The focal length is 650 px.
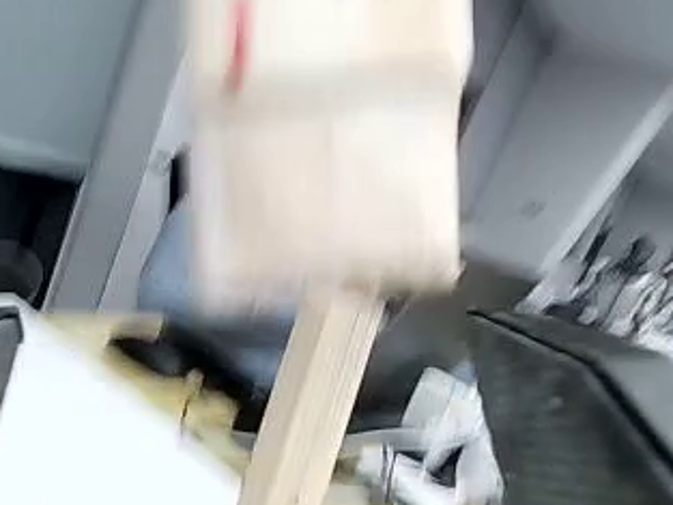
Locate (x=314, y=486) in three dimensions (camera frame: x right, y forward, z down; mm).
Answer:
(-8, 228, 83)

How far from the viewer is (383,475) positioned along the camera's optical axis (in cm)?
66.3

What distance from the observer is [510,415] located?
0.091m

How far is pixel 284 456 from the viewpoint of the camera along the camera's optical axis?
0.713 ft

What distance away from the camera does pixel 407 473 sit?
67.7 centimetres

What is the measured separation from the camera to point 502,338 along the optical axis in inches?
3.73

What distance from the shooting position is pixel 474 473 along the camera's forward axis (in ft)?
2.276

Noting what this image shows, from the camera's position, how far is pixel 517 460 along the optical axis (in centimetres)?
8.9

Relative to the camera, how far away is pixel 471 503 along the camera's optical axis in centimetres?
67.9

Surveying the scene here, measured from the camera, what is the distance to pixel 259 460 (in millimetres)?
224
